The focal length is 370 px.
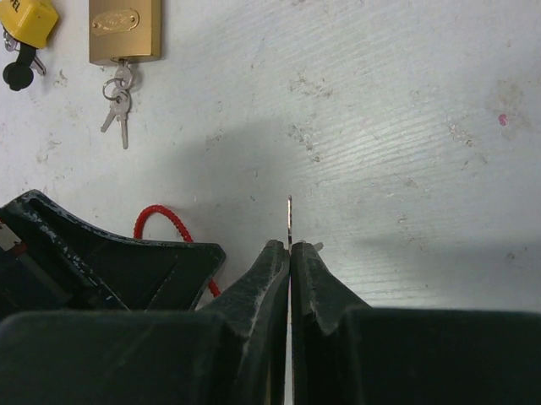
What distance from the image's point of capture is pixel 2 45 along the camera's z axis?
0.381m

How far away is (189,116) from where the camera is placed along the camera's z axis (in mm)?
265

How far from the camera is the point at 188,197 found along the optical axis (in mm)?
271

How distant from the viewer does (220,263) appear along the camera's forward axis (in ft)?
0.795

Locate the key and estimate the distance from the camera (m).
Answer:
[288, 221], 0.230 m

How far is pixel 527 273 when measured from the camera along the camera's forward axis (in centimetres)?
16.6

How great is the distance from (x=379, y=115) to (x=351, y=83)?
0.081 feet

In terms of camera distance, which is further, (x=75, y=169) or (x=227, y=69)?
(x=75, y=169)

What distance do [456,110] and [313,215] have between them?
9.7 centimetres

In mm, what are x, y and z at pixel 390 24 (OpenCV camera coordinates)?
(64, -95, 191)

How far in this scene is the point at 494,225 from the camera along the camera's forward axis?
17.2 centimetres

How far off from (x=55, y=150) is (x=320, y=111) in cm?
26.3

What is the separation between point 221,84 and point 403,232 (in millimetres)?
152

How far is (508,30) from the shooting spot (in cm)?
16.4

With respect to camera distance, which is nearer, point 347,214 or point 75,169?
point 347,214

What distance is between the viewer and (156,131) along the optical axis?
283mm

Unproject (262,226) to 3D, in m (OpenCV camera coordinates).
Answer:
(-0.005, 0.016, 0.241)

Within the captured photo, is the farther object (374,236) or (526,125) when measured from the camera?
(374,236)
